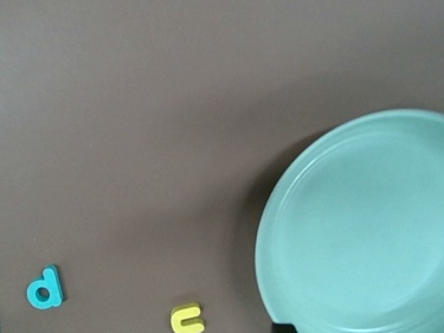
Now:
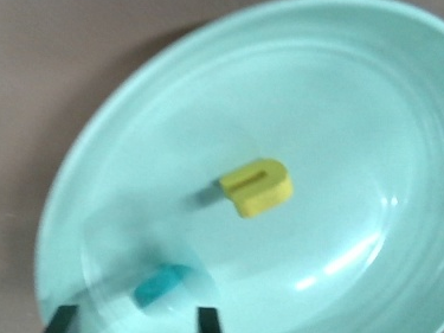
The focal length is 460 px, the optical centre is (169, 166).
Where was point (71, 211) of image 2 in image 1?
[269, 226]
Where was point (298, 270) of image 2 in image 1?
[396, 263]
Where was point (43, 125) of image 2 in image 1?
[249, 187]
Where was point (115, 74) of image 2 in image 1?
[282, 159]
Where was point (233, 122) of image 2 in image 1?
[344, 177]
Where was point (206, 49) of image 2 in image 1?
[327, 142]
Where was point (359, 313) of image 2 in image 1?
out of view
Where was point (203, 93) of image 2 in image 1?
[327, 163]
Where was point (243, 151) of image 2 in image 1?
[351, 192]
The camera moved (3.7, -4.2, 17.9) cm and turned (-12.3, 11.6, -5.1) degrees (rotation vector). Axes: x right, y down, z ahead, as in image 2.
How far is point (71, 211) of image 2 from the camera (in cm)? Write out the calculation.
Same point in image 1: (269, 226)
Lens distortion: small
Without the rotation = (269, 226) rotated by (12.3, -11.6, 5.1) degrees = (173, 131)
Shift in x = 173 - 71 = 102 px
Pixels from centre = 173 - 169 = 4 px
Depth = (focal length * move right - pixels from centre * move ahead) / shift = (460 * 3.7 - 4 * 17.9) / 102 = (1702 - 71.6) / 102 = 1630.4 / 102 = 16.0 cm
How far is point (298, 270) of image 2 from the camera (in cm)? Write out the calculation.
Same point in image 1: (396, 263)
Lens distortion: small
Without the rotation = (396, 263) rotated by (12.3, -11.6, 5.1) degrees = (281, 173)
Shift in y = 173 - 270 = -97 px
Pixels from centre = 173 - 166 = 7 px
Depth = (focal length * move down - pixels from centre * move ahead) / shift = (460 * (-4.2) - 7 * 17.9) / (-97) = (-1932 - 125.3) / (-97) = -2057.3 / (-97) = 21.2 cm
